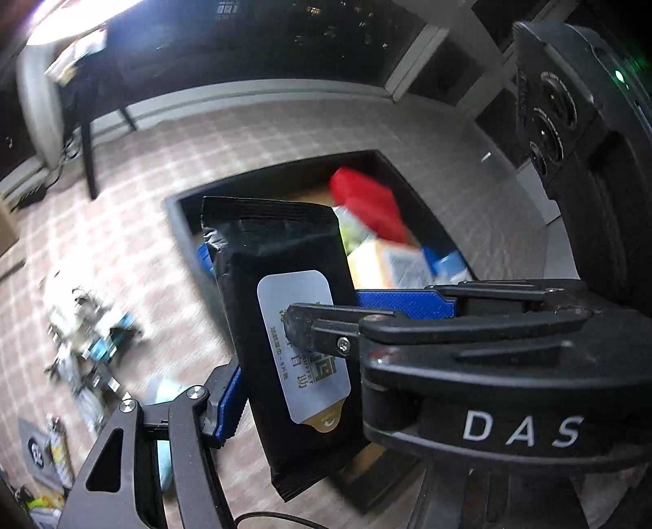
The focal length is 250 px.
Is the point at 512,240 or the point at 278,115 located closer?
the point at 278,115

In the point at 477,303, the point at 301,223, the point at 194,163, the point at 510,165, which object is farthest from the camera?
the point at 510,165

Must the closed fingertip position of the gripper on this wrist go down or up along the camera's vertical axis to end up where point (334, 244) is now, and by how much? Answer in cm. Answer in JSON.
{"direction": "up", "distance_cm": 5.1}

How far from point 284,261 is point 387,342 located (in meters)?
0.065

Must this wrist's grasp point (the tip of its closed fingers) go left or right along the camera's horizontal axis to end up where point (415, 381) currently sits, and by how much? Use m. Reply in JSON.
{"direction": "right", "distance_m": 0.017}

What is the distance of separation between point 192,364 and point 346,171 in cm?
26.7

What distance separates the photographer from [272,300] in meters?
0.104

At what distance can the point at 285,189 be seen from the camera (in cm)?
28.1

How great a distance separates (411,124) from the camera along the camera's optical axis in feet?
1.792

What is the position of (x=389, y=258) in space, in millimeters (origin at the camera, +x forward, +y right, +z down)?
(180, 49, -13)

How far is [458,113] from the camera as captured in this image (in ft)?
3.116

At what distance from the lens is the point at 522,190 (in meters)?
0.849

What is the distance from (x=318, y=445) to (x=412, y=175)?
0.447 metres

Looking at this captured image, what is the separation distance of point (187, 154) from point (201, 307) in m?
0.204

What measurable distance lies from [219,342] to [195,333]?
2.3 cm

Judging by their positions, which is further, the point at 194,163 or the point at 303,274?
the point at 194,163

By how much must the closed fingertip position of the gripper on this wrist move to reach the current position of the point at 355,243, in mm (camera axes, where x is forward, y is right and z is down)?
(100, 31, -65)

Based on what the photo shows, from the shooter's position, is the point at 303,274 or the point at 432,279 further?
the point at 432,279

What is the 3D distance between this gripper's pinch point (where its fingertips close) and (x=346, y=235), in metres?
0.125

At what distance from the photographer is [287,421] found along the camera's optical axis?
0.094 m

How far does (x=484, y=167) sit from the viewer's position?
0.671 m

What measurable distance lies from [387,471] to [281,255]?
237 mm

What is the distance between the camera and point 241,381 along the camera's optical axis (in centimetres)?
8.8

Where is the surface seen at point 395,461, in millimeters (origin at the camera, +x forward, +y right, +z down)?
(195, 75, 191)

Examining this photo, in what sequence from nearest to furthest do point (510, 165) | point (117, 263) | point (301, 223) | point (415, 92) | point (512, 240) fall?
point (301, 223) < point (117, 263) < point (512, 240) < point (415, 92) < point (510, 165)

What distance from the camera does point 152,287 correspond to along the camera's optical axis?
18.9 centimetres

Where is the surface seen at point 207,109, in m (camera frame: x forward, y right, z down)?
(0.306, -0.186, -0.269)
